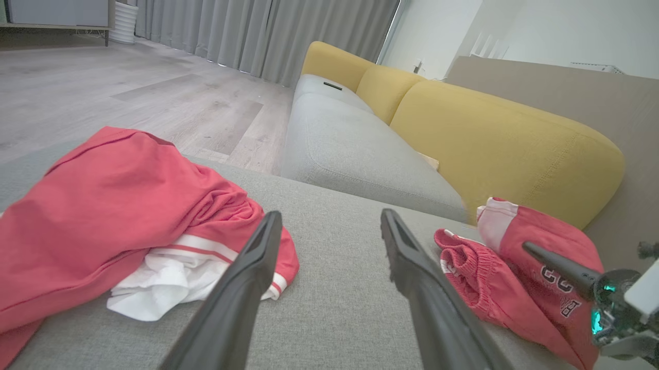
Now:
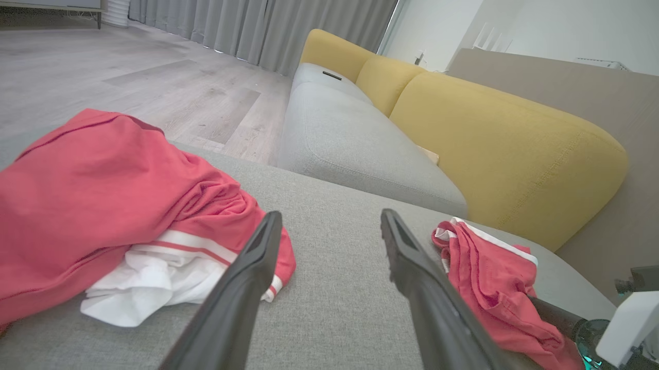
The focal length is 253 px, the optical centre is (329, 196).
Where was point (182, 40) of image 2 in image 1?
[186, 55]
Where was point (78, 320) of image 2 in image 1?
[104, 316]
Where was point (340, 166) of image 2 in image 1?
[341, 174]
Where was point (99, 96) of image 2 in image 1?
[108, 111]
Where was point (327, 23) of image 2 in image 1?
[327, 35]
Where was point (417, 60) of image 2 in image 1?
[416, 69]
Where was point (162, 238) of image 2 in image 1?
[179, 242]
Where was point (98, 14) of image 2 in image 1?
[105, 32]
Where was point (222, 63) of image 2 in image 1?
[226, 76]
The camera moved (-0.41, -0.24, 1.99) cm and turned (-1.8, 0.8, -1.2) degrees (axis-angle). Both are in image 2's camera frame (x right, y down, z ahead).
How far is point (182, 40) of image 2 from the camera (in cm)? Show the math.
Match in image 1: (186, 55)
Lens distortion: small
Without the rotation = (186, 55) rotated by (1.8, -0.8, 1.2) degrees = (182, 40)
Parallax in x = 182 - 182 = 0 px, too small to triangulate
Estimated depth: about 285.5 cm
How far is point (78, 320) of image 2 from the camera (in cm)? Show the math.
Match in image 1: (104, 316)
Lens distortion: too large to triangulate
Estimated depth: about 14.7 cm
